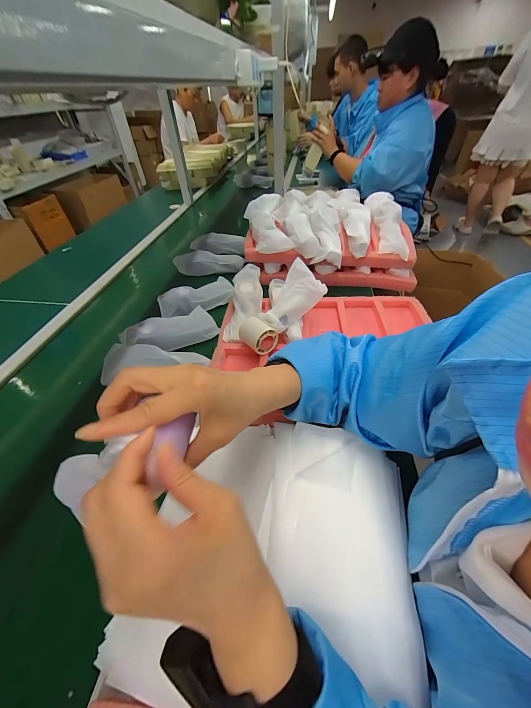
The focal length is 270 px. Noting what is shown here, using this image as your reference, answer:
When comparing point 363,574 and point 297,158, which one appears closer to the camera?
point 363,574

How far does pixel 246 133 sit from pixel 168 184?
132.4cm

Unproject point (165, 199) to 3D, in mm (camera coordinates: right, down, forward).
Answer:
(-497, -767, 1316)

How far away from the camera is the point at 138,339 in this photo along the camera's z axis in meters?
0.506

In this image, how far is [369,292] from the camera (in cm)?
69.7

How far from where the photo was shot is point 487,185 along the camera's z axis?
6.671 feet

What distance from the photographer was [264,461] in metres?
0.344

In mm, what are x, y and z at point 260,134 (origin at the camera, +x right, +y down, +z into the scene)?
(-45, -1872, 2268)

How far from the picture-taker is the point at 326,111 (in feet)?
6.362

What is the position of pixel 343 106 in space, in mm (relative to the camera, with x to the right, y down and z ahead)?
(486, -1537, 1646)

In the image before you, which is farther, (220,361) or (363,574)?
(220,361)

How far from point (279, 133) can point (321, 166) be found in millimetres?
330

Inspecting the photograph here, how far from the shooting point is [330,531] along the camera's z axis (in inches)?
11.21

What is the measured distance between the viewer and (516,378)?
14.9 centimetres

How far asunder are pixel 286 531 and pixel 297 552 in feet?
0.069

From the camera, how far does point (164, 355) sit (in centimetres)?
47.9

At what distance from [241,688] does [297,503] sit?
0.544ft

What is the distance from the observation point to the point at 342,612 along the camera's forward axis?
0.804 feet

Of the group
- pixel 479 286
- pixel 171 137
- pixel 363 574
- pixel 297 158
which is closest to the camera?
pixel 363 574

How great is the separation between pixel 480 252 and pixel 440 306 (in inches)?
55.24

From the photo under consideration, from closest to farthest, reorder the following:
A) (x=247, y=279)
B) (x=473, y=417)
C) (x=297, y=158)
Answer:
(x=473, y=417)
(x=247, y=279)
(x=297, y=158)

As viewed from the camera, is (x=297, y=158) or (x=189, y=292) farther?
(x=297, y=158)

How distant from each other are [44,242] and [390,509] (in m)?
2.536
